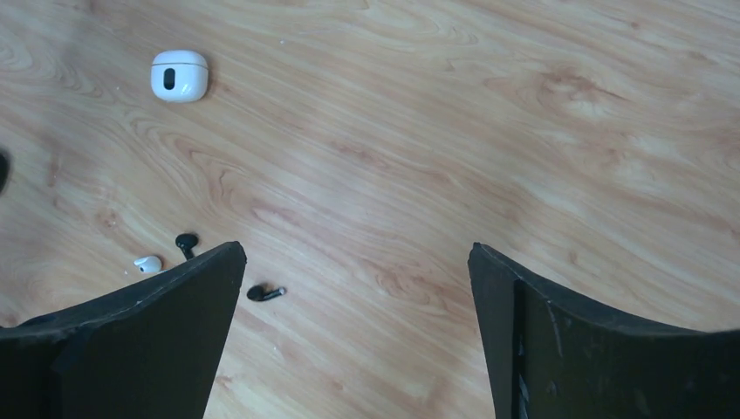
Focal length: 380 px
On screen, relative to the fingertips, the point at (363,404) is lower.
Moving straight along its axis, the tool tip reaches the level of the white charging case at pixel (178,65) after 9 inches.
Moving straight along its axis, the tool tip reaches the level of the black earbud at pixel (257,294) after 3 inches.
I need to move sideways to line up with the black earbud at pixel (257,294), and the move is 3 inches left.
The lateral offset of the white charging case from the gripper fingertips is 6 inches left.
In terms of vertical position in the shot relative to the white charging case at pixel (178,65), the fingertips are further down.
